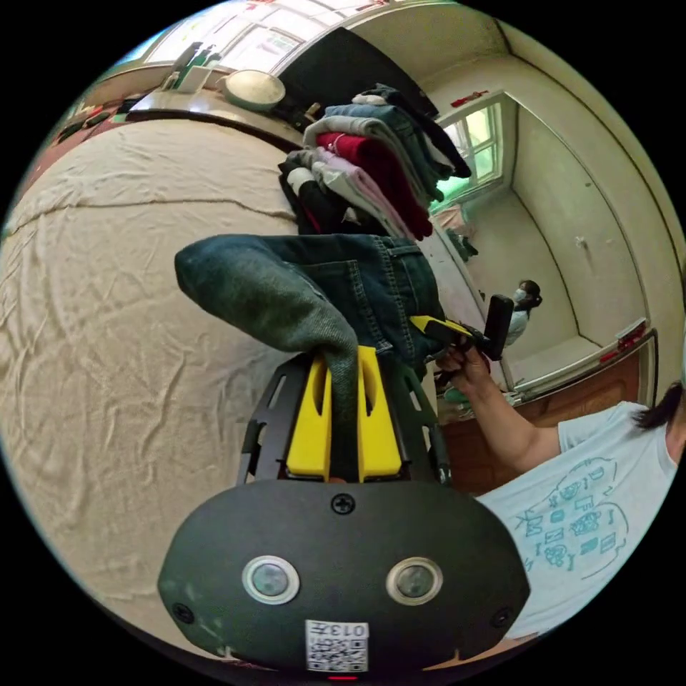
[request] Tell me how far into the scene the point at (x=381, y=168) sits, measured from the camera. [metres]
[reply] 0.284 metres
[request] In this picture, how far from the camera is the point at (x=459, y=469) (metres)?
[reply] 1.260 metres
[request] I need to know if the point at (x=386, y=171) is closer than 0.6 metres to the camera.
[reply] yes
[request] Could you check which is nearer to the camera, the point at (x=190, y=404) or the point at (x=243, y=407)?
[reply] the point at (x=190, y=404)
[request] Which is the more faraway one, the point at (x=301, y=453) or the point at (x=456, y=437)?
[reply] the point at (x=456, y=437)
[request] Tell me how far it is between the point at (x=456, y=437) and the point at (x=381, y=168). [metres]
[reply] 1.527 metres
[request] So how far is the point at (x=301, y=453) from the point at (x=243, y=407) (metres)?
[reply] 0.159 metres
